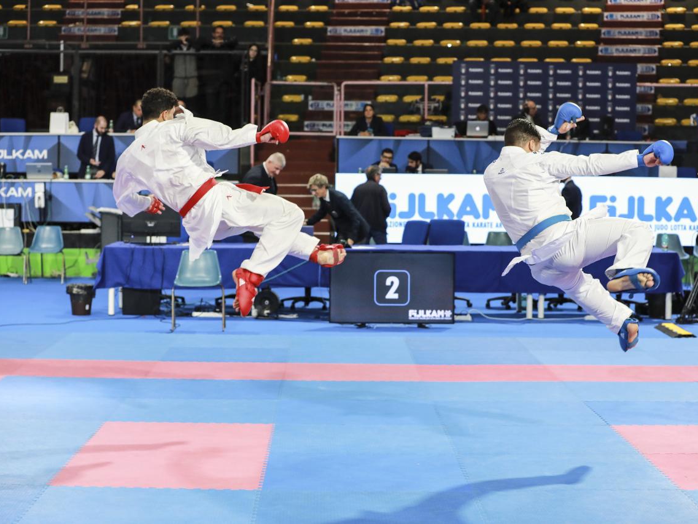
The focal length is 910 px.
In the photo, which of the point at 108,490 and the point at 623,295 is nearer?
the point at 108,490

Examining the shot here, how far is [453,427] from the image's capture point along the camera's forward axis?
7209mm

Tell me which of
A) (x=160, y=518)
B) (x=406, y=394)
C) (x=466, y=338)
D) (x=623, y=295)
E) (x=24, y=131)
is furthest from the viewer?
(x=24, y=131)

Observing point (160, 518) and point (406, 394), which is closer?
point (160, 518)

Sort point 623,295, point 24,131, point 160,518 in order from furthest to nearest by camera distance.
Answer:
point 24,131 → point 623,295 → point 160,518

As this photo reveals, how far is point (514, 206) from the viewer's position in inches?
264

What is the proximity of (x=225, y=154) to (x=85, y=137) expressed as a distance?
2.65 m

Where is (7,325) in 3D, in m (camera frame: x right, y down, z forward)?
(-4.38, 0.82, 11.73)

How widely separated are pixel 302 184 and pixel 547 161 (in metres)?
12.2

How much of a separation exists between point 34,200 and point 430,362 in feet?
33.7

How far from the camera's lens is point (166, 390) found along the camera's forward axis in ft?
27.6

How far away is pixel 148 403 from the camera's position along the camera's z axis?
26.0 feet

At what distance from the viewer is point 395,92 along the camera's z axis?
2107 centimetres

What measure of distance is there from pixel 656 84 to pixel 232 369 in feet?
48.3

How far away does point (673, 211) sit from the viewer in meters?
16.3

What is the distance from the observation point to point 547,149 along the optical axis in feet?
56.8

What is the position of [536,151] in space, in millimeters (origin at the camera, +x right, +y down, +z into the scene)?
(1402, -828, 6803)

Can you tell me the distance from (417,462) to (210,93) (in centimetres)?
1380

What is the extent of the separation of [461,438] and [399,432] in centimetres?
48

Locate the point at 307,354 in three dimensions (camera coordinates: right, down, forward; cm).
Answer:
(-46, 103, 1022)

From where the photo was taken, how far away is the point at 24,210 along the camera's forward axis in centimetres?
1722

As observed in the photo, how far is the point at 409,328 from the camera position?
1208 centimetres
